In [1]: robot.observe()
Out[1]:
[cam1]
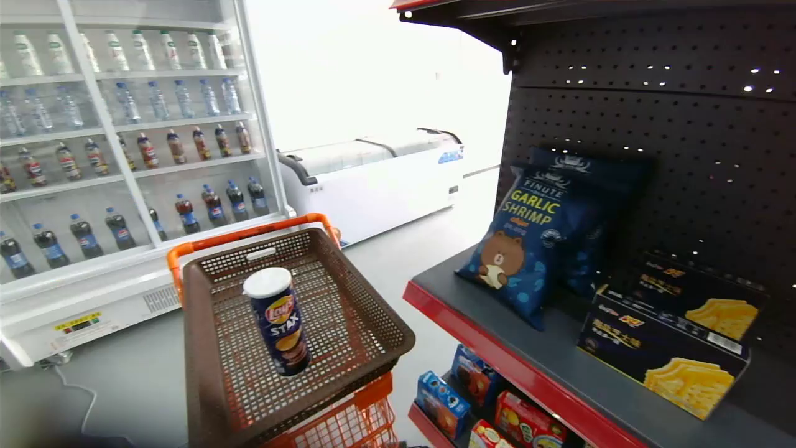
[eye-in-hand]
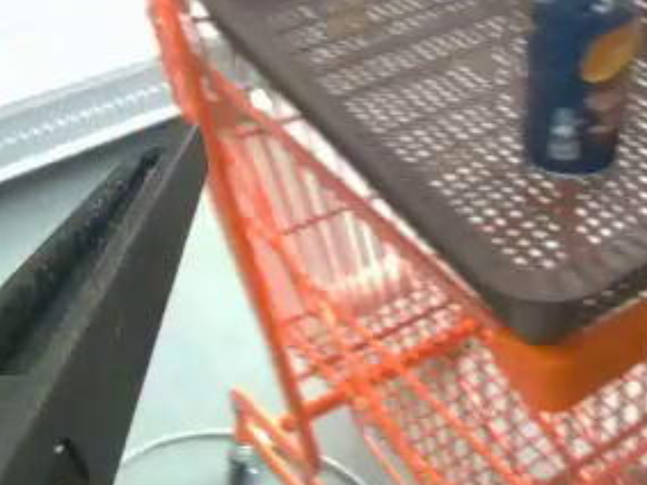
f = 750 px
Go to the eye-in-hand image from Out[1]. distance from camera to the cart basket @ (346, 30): 0.642 m
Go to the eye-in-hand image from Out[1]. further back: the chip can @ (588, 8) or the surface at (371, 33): the surface at (371, 33)
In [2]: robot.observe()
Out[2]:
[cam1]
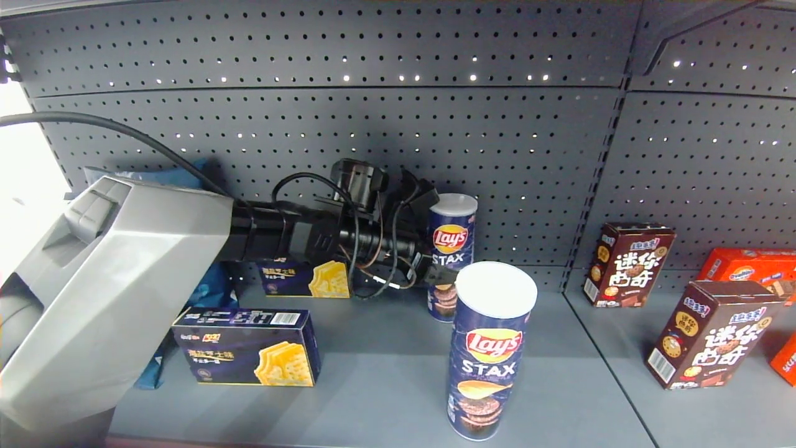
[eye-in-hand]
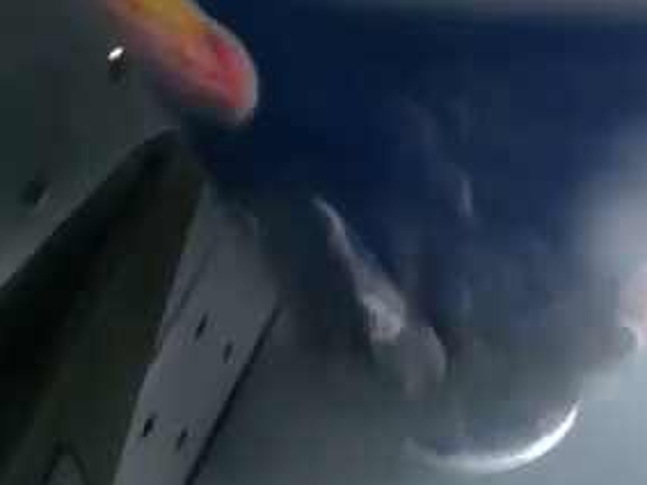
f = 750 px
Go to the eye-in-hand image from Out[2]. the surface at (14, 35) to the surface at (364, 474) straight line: 0.146 m
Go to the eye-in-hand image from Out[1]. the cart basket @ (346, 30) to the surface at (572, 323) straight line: 0.392 m
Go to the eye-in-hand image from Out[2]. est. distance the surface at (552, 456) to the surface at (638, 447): 0.024 m
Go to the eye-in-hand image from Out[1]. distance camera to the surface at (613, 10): 0.390 m
